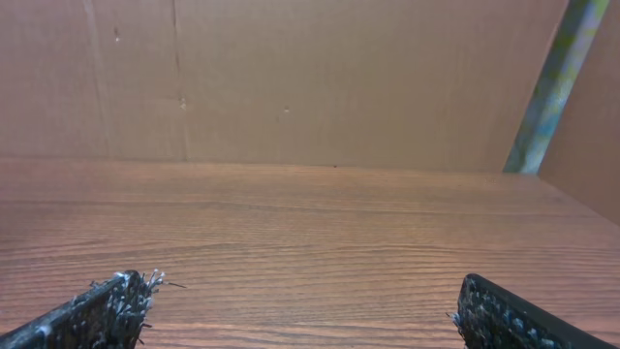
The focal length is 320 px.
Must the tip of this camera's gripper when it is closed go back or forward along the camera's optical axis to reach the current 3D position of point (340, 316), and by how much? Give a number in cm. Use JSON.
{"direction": "forward", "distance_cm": 21.4}

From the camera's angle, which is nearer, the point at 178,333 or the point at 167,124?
the point at 178,333

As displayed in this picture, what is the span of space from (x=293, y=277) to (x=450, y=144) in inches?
17.95

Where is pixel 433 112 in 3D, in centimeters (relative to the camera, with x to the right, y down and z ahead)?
(24.4, -11.6, 60.9)

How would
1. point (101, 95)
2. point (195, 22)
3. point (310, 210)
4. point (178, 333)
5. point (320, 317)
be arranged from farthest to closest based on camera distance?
point (101, 95)
point (195, 22)
point (310, 210)
point (320, 317)
point (178, 333)

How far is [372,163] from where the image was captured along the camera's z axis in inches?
25.44

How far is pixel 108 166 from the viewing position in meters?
0.58

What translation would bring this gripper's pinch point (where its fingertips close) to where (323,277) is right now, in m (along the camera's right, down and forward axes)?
(0.018, 0.083, 0.259)

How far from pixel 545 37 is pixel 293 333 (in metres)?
0.65

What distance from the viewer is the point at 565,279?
0.37 m

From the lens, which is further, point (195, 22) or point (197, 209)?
point (195, 22)

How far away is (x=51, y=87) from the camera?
553mm

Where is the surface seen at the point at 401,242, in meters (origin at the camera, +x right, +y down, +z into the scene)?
(0.126, 0.094, 0.421)

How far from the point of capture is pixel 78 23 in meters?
0.52

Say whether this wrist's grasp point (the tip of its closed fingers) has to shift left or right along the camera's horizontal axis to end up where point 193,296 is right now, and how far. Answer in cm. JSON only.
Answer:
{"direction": "left", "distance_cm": 11.6}

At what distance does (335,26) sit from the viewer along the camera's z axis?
0.54 meters

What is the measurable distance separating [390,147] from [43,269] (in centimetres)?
56.5

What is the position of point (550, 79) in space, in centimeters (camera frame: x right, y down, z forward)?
(46.5, -17.7, 59.5)

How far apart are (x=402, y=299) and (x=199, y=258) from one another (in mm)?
234

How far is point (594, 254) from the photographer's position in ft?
1.38

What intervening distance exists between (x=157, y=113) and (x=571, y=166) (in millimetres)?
781

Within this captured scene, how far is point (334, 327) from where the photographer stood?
29.7 centimetres

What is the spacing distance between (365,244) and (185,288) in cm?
22.3

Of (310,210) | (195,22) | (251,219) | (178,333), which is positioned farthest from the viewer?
(195,22)

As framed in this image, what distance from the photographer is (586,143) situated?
55.8 cm

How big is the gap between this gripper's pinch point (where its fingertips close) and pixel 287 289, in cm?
25.8

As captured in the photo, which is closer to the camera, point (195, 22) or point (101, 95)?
point (195, 22)
